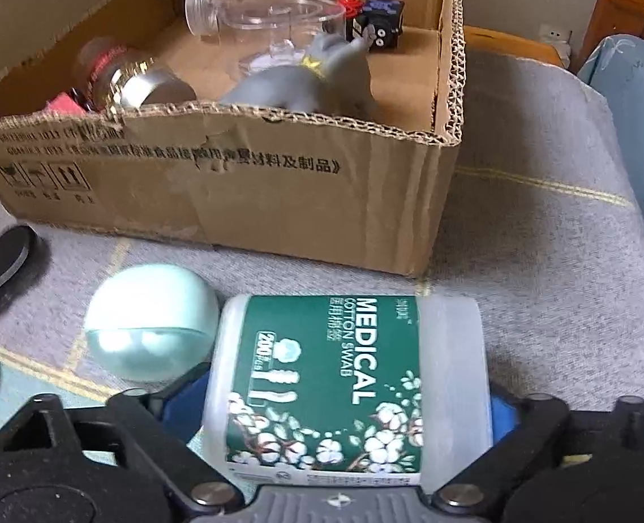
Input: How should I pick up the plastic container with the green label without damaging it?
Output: Grip its sides gently, without squeezing hard.
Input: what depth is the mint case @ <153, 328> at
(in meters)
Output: Around 0.148 meters.
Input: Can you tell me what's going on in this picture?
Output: A black gripper reaches toward a plastic container with a green label, beside a pale mint rounded case and an open cardboard box of small items on a grey cloth.
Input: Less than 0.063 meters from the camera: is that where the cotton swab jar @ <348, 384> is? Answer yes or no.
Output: No.
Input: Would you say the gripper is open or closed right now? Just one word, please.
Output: Open
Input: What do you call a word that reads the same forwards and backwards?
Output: A palindrome
